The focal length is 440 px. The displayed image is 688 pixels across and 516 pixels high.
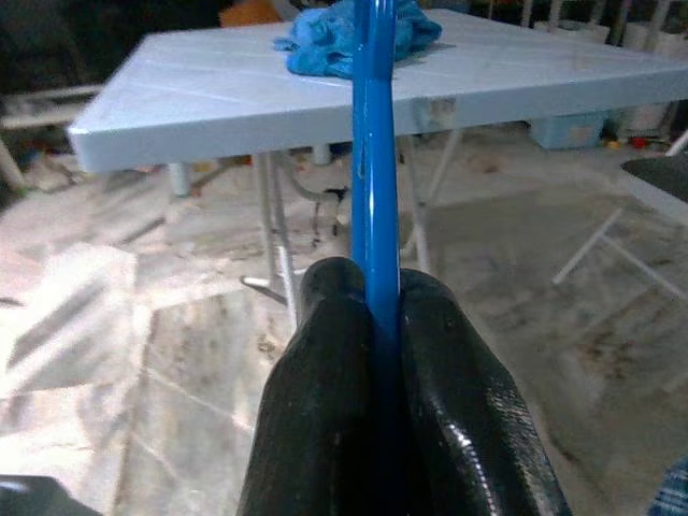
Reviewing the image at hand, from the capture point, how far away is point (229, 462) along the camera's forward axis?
0.903 meters

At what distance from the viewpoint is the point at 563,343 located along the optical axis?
43.57 inches

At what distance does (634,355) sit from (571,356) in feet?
0.513

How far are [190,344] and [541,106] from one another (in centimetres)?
101.4

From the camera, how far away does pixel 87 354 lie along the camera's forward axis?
116.2cm

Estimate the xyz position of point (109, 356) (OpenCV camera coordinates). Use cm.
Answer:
(-63.1, 26.2, 115.1)

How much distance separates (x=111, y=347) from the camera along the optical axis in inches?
46.26

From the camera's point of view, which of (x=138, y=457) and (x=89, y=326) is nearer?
(x=138, y=457)

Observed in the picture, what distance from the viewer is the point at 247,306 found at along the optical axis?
1.281 m

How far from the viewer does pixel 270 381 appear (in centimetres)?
6.8

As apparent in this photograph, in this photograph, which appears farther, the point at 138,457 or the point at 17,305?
the point at 17,305

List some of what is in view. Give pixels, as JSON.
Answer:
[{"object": "blue hanger", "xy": [374, 161]}]

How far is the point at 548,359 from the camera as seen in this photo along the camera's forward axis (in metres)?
1.067

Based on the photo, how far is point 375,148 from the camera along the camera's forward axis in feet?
0.311

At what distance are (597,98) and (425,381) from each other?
0.603 m

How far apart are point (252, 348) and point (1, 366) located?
66.7 cm

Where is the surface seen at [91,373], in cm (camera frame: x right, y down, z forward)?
(-65.2, 29.7, 110.8)

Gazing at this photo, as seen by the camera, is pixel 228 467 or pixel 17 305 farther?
pixel 17 305
